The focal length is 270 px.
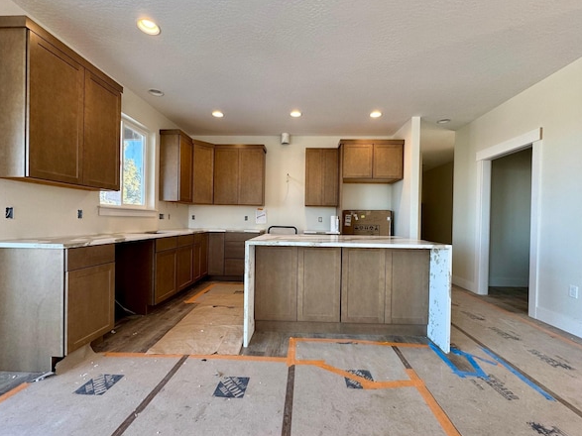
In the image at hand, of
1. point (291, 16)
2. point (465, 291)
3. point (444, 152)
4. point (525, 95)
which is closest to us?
point (291, 16)

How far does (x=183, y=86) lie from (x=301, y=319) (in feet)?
9.79

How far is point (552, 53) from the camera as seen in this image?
2.55 metres

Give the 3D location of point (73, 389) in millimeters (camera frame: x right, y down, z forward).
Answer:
(-1352, 1073, 1682)

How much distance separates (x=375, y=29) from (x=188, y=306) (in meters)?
3.47

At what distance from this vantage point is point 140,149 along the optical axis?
396 centimetres

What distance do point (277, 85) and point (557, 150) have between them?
10.2 feet

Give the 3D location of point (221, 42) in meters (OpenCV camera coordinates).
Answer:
(-0.61, -1.55, 2.44)

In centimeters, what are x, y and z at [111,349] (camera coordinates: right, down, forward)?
(-148, 108, 223)

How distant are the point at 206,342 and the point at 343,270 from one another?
1.39 metres

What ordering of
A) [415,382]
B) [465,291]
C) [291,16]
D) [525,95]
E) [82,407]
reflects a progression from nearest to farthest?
[82,407] < [415,382] < [291,16] < [525,95] < [465,291]

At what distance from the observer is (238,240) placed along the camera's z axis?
15.5 ft

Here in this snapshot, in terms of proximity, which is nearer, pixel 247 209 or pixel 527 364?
pixel 527 364

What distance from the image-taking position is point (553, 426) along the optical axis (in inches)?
56.0

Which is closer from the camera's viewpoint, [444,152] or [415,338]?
[415,338]

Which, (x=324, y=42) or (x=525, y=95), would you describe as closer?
(x=324, y=42)

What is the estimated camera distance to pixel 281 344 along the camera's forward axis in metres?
2.36

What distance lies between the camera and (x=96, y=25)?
2.27 metres

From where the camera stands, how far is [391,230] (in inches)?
194

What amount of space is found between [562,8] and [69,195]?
14.1 ft

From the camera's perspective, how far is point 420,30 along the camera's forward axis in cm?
225

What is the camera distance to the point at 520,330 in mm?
2724

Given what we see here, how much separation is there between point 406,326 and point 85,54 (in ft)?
13.3
